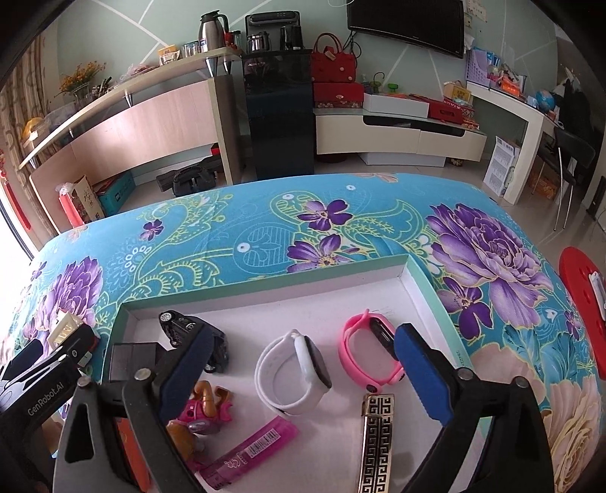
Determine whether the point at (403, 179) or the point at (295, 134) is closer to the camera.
the point at (403, 179)
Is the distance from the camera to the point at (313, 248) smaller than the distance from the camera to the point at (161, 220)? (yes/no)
yes
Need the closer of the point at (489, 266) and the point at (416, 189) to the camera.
the point at (489, 266)
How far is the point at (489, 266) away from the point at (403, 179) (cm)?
19.6 cm
